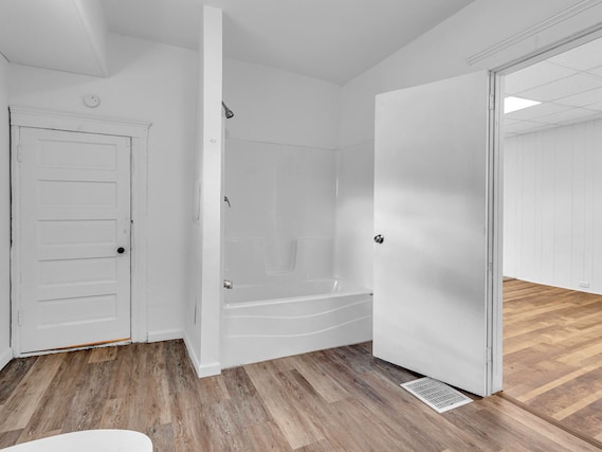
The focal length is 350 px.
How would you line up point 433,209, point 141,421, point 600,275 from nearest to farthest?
point 141,421, point 433,209, point 600,275

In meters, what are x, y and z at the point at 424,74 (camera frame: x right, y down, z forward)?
(1.02, -1.25, 2.82)

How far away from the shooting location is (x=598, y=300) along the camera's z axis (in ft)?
14.9

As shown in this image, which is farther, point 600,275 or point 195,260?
point 600,275

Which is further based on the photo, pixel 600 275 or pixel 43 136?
pixel 600 275

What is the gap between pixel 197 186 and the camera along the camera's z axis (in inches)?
112

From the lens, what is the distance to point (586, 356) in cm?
278

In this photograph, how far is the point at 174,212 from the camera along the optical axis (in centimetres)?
326

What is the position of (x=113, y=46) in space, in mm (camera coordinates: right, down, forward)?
(-1608, -1547, 3036)

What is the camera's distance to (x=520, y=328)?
3.48m

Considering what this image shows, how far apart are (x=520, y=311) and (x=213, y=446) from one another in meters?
3.85

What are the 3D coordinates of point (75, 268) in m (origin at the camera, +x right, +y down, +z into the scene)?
(-1.90, 0.36, 2.99)

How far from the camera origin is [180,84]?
325cm

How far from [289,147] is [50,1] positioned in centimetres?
229

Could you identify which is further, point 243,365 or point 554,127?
point 554,127

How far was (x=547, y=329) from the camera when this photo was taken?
11.2 feet

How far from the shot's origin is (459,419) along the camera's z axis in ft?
6.43

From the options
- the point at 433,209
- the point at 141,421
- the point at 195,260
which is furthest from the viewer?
the point at 195,260

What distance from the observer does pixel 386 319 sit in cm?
274

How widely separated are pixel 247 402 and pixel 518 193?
229 inches

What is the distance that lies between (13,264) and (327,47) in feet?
10.5

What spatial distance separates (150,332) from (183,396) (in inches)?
44.6

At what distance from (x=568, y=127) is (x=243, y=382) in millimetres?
5838
